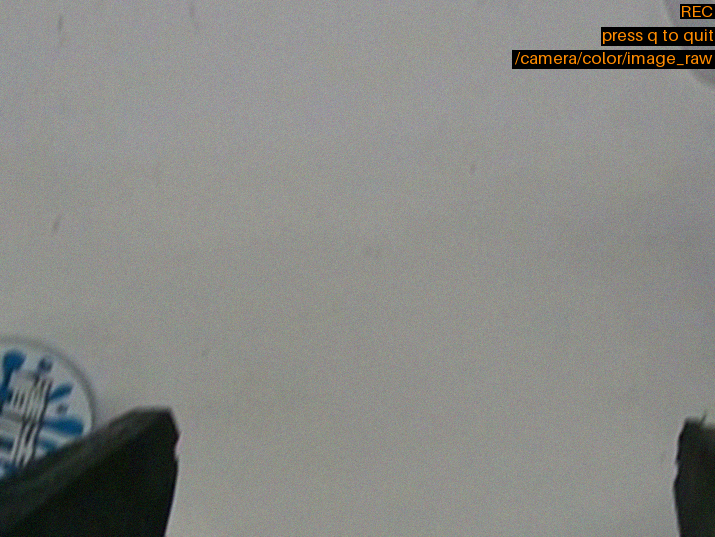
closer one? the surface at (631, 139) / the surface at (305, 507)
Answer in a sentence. It's the surface at (305, 507).
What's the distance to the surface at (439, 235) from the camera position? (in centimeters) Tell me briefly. Close to 46cm.
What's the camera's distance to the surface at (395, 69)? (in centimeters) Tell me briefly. Approximately 50cm.
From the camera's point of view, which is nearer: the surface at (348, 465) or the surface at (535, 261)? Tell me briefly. the surface at (348, 465)
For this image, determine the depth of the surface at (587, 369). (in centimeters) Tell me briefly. 45cm.
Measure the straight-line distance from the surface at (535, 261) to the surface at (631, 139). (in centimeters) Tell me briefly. About 11cm apart.
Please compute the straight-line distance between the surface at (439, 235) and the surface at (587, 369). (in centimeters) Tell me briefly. 10cm
